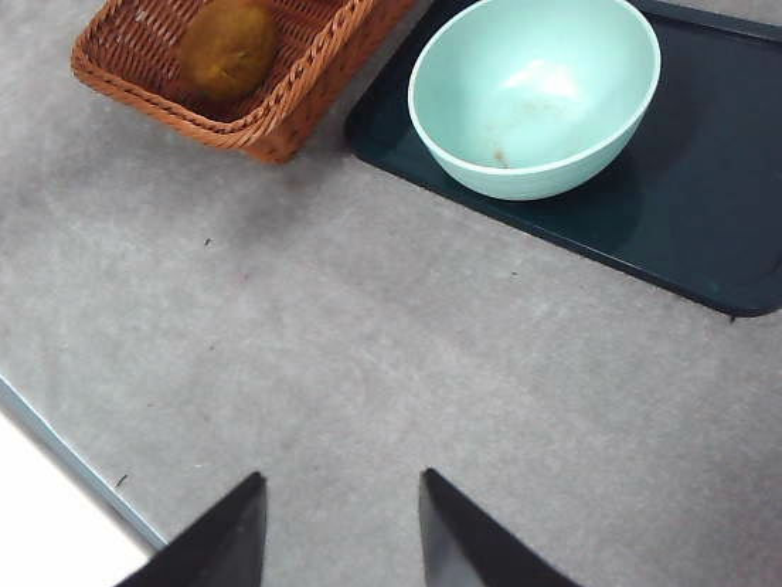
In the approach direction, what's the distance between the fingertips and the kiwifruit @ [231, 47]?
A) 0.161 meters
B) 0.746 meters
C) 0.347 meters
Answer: C
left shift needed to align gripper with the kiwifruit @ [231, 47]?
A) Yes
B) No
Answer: A
